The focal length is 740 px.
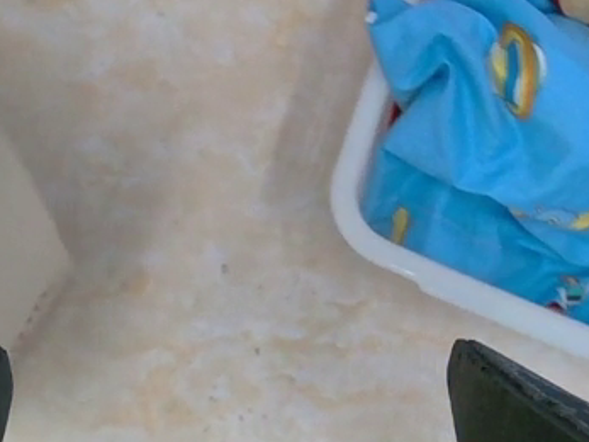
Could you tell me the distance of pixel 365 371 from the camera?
47.3 cm

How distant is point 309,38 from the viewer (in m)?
0.52

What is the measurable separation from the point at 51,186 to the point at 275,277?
155 mm

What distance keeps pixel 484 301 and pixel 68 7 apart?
33.0cm

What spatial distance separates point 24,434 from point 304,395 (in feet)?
0.57

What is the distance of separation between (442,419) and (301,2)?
30.1 centimetres

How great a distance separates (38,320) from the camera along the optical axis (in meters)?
0.44

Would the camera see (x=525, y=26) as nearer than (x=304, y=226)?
Yes

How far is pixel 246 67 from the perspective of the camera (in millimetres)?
508

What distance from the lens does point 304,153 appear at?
1.643 ft

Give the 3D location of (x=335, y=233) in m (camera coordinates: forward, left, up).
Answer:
(0.491, -0.026, -0.009)

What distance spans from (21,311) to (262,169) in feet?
0.63

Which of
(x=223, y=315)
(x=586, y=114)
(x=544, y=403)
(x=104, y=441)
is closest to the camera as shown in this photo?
(x=544, y=403)

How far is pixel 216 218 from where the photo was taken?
478mm

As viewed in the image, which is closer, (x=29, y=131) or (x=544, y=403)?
(x=544, y=403)

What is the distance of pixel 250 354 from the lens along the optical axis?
46.1 centimetres

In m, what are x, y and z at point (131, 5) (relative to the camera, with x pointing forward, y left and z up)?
(0.502, 0.112, 0.146)

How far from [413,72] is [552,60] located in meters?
0.07

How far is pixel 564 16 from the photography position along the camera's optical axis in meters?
0.44

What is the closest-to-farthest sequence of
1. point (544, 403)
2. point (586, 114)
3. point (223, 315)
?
point (544, 403) < point (586, 114) < point (223, 315)

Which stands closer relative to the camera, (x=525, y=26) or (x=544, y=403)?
(x=544, y=403)

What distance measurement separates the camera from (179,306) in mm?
459

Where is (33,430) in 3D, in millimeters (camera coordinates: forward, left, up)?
(424, 157, -125)
